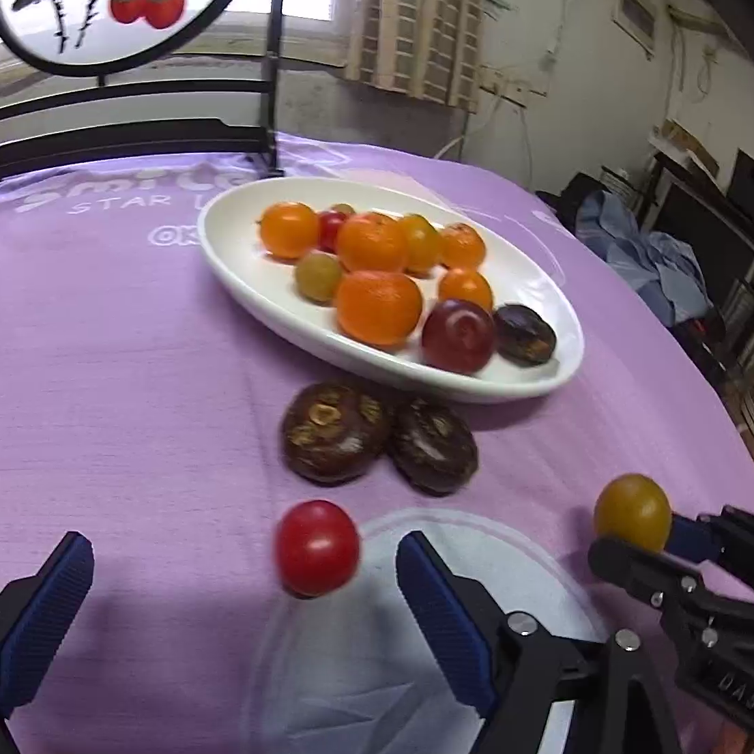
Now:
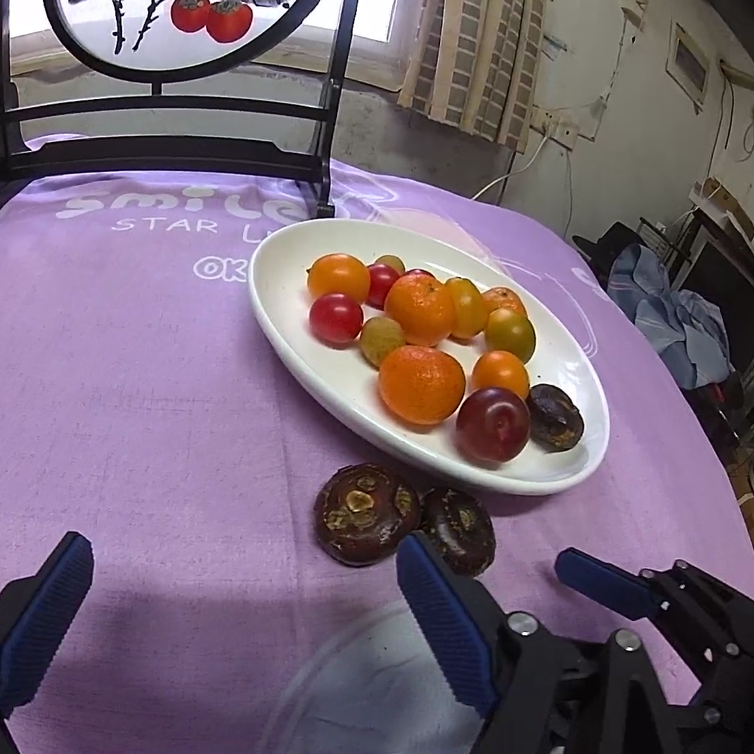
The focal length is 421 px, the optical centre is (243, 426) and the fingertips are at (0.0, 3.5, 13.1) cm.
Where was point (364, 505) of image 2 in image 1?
[329, 417]
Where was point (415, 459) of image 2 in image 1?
[379, 369]
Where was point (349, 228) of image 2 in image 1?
[298, 183]
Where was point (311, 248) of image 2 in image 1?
[260, 203]
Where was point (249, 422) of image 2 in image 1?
[211, 361]
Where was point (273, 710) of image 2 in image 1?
[260, 647]
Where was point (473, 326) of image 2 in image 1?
[429, 258]
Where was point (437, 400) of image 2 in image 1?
[395, 314]
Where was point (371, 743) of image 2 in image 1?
[374, 674]
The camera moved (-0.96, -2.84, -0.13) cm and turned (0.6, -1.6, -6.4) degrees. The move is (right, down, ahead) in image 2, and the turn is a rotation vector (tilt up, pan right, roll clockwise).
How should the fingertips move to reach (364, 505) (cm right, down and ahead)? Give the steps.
Match in image 1: (329, 417)
Lens distortion: small
Without the rotation = (329, 417) rotated by (-0.6, 1.6, 6.4) degrees = (342, 432)
Disparity in y = 432 - 505 = -73 px
Pixels from centre = 432 - 426 = 6 px
Depth = (focal length × move down - pixels from centre × move ahead) / disparity = (421 × (-2.84) - 6 × (-0.13)) / (-73) = (-1195.64 - (-0.78)) / (-73) = -1194.86 / (-73) = 16.4 cm
Right of the camera ≈ 4.9 cm
Down from the camera ≈ 3.2 cm
Offset = (right, down, depth) - fingertips = (4.9, 3.2, 16.4) - (0.0, 3.5, 13.1) = (4.9, -0.3, 3.3) cm
Between the fingers? no
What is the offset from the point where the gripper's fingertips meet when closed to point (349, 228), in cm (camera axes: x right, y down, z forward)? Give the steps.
Match in image 1: (298, 183)
Lens distortion: too large to triangulate
Depth ≈ 29.9 cm
Right of the camera ≈ 8.4 cm
Down from the camera ≈ -15.7 cm
Offset = (right, down, depth) - fingertips = (8.4, -15.7, 29.9) - (0.0, 3.5, 13.1) = (8.4, -19.2, 16.8) cm
Between the fingers? no
